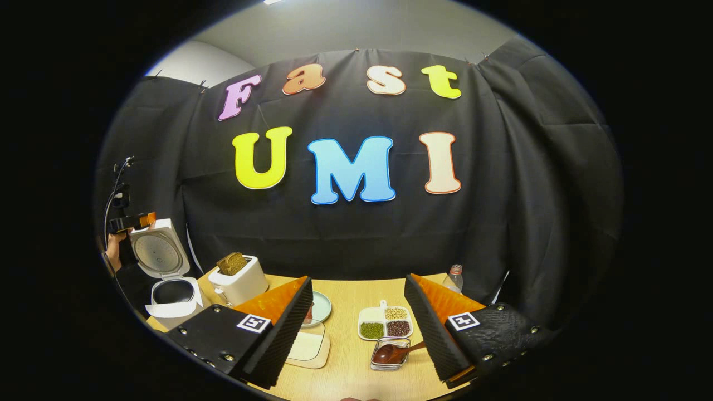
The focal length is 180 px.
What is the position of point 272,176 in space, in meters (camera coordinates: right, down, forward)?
(-0.357, -0.131, 0.689)

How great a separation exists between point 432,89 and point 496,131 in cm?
39.9

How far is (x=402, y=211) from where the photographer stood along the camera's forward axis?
70.4cm

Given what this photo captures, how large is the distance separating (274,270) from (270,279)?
104 millimetres

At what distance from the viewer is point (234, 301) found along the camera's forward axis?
0.387 m

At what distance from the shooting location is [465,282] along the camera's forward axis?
657 mm

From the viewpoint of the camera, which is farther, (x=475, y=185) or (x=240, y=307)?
(x=475, y=185)

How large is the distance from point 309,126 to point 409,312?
85.2 cm

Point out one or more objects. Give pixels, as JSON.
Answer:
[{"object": "table", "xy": [348, 362]}, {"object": "small clear dish", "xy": [385, 366]}]

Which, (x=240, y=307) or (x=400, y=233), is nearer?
(x=240, y=307)

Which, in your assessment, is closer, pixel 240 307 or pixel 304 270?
pixel 240 307

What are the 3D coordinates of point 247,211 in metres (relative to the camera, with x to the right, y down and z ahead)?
(-0.498, 0.041, 0.704)

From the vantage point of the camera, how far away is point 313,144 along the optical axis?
0.682 metres

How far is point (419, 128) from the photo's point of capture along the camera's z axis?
68.1cm

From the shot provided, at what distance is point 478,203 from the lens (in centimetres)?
66.6

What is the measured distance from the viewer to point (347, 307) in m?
0.482

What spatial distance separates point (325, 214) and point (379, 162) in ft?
1.044

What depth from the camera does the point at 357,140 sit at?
68.4cm
